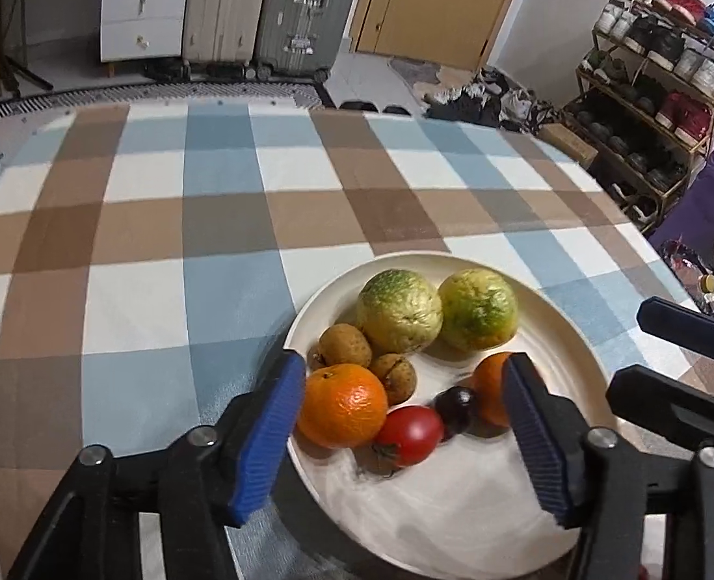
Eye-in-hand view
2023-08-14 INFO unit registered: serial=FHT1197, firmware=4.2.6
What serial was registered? The registered serial is FHT1197.
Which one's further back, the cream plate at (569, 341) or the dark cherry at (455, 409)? the cream plate
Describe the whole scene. A table with a brown, blue and white checked cloth holds a pale plate of assorted fruit and nuts, with black gripper fingers reaching in from the edges. Behind the table are suitcases, a white drawer unit and a wooden door. Shoes fill a rack on the right, and more items are piled on the floor.
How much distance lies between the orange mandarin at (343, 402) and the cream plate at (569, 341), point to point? 0.189 m
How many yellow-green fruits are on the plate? There are two yellow-green fruits on the plate.
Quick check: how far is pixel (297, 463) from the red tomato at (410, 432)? 0.061 m
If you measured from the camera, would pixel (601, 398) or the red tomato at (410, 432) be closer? the red tomato at (410, 432)
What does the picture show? A gripper is held over a pale plate of fruit and nuts on a checked tablecloth.
